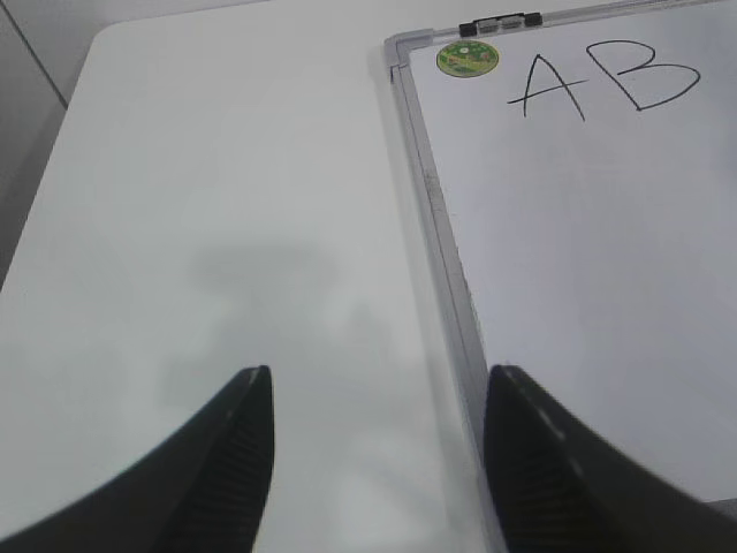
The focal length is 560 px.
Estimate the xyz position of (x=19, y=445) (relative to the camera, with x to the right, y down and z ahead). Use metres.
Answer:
(-0.231, 0.124, 0.377)

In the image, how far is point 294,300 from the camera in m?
0.43

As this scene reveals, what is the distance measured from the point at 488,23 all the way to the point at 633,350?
398 millimetres

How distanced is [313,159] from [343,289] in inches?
5.91

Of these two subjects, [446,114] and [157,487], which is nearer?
[157,487]

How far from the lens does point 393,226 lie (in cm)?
46.1

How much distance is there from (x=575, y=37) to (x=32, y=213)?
0.55 m

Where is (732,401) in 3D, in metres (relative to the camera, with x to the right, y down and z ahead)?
(0.217, 0.086, 0.341)

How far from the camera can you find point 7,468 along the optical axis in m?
0.37

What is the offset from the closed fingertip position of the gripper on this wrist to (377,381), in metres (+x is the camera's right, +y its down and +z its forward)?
(0.003, 0.051, 0.257)

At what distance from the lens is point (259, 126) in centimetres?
55.6

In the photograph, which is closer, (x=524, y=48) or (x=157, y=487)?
(x=157, y=487)

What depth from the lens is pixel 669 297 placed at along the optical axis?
1.275ft

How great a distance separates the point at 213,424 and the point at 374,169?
42.6cm

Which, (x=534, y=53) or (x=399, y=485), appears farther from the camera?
(x=534, y=53)

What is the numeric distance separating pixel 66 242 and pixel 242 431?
460 millimetres

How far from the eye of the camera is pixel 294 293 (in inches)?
16.94

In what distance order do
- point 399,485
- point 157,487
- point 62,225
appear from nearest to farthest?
point 157,487 < point 399,485 < point 62,225

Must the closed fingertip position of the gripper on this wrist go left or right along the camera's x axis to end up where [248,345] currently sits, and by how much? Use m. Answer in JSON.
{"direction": "left", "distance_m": 0.089}

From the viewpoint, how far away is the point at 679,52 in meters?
0.55

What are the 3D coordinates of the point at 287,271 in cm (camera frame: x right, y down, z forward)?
(-6.4, 1.1, 44.4)

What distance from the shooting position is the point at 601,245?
1.380ft

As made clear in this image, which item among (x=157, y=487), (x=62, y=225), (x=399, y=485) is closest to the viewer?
(x=157, y=487)

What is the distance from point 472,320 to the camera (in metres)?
0.39

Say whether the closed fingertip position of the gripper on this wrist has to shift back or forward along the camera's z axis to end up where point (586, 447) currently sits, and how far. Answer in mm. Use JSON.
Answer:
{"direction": "back", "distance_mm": 36}

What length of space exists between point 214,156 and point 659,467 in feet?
1.42

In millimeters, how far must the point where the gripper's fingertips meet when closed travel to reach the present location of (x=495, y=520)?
238
